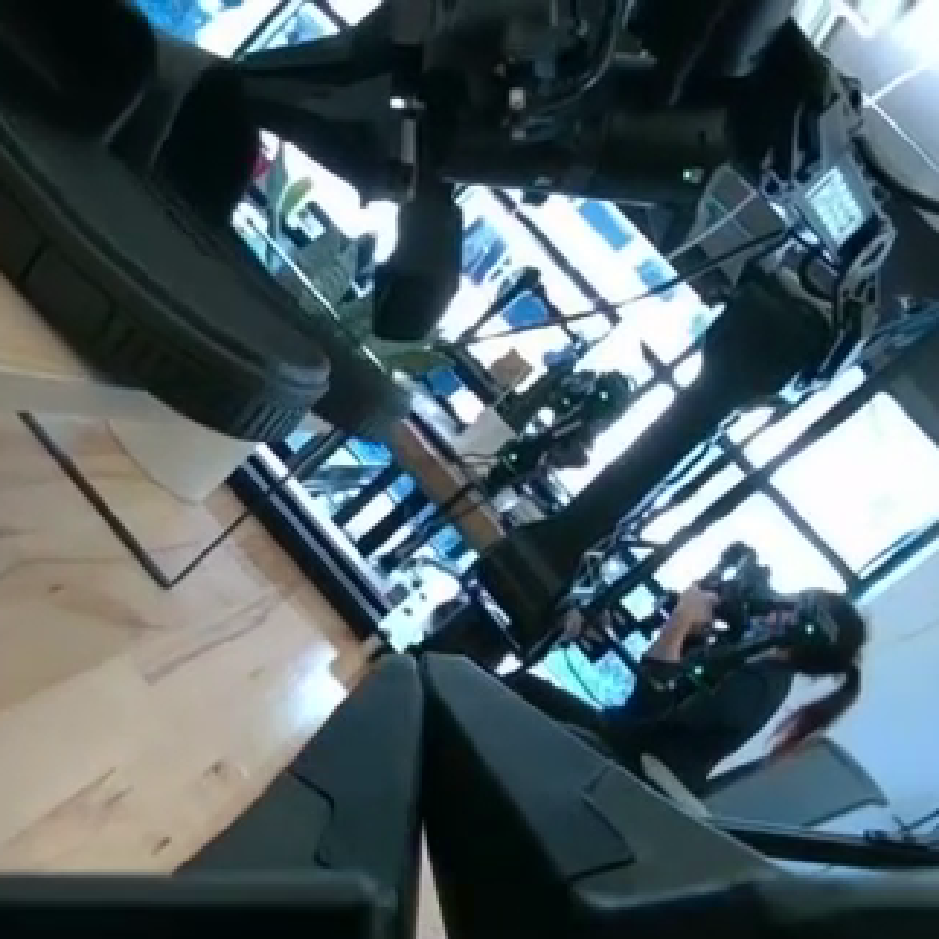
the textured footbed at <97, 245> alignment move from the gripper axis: 0.070 metres left; 0.043 metres up.
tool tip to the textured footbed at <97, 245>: 0.163 metres.
